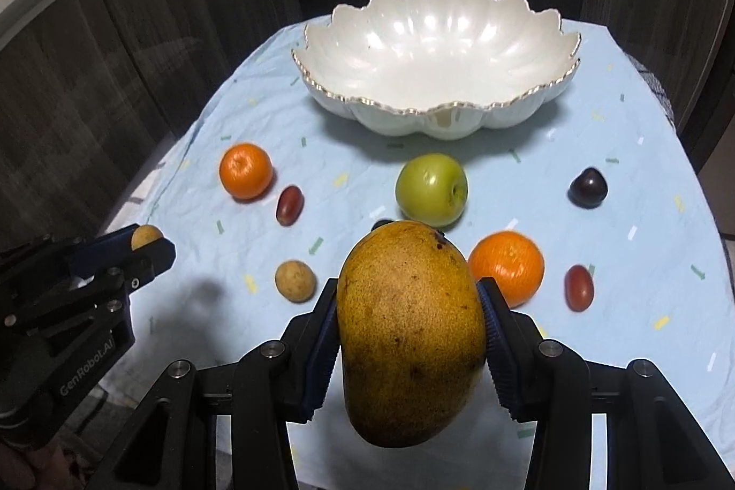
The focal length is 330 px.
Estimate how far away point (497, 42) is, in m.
0.358
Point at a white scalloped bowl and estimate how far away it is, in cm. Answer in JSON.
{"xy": [445, 66], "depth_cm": 34.8}
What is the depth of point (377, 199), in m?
0.248
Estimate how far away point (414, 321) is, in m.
0.086
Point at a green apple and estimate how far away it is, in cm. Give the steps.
Pixel: (430, 184)
Edge pixels: (399, 176), (466, 200)
Apparent span = √((466 - 399)² + (200 - 176)²) = 71 px
True span ≈ 4.6 cm
Depth = focal length · true span / apparent span = 330 · 4.6 / 71 = 21.4 cm
